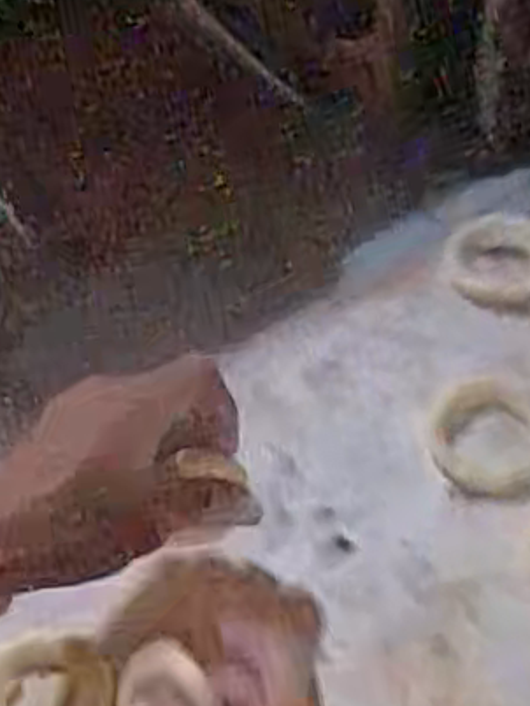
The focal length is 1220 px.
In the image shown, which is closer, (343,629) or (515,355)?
(343,629)

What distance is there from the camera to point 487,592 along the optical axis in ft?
1.901

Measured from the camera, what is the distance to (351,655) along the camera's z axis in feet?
1.828

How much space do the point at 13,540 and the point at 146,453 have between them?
7.3 cm

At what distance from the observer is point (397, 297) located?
67.1cm

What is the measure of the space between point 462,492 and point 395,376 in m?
0.075

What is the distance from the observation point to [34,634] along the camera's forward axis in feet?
1.817

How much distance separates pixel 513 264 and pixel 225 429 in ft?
0.745

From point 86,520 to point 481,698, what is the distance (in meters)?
0.197

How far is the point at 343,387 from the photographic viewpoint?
64.5 cm

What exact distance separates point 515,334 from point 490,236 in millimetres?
60

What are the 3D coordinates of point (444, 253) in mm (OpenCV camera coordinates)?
(100, -55, 689)

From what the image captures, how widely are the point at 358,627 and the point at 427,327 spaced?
0.176 m

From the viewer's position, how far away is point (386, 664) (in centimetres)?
55.7

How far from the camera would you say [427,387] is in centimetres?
64.0

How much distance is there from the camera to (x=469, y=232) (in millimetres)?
681

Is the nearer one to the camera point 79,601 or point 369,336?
point 79,601

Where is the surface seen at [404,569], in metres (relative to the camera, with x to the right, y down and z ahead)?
(0.066, 0.103, 0.586)

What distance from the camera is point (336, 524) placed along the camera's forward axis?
23.63 inches

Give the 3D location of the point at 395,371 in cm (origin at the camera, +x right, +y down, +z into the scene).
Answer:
(6.8, 1.0, 64.7)
